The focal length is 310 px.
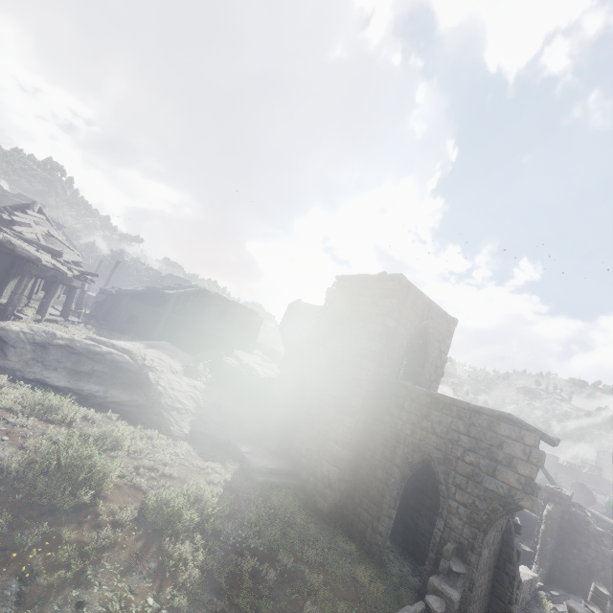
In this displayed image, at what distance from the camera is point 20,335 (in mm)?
12273

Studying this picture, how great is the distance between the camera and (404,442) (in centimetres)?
1194

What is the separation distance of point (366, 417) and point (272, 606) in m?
7.36

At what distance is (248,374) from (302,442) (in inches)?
193

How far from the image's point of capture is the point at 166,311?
2439 cm

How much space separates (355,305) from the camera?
15180 mm

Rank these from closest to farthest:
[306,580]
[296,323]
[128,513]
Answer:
[128,513] < [306,580] < [296,323]

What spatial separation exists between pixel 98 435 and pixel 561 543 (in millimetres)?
25949

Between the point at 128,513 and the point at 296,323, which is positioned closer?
the point at 128,513

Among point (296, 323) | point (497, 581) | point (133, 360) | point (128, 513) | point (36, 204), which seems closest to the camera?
point (128, 513)

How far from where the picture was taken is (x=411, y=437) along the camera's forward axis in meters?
11.8

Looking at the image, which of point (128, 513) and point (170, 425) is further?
point (170, 425)

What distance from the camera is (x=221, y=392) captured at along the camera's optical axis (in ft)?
54.5

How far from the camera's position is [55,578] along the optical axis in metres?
5.37

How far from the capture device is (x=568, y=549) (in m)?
18.5

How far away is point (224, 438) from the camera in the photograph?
14.5 meters

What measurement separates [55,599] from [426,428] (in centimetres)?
1083

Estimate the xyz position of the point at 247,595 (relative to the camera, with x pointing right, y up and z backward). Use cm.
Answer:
(-132, -649, -689)

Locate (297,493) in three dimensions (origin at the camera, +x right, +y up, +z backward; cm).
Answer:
(-38, -783, -1281)

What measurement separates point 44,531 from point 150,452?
4386 millimetres

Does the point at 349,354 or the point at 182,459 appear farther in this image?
the point at 349,354

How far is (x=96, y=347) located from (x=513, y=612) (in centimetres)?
1853

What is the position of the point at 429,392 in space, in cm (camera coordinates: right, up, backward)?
(480, -334, -1195)
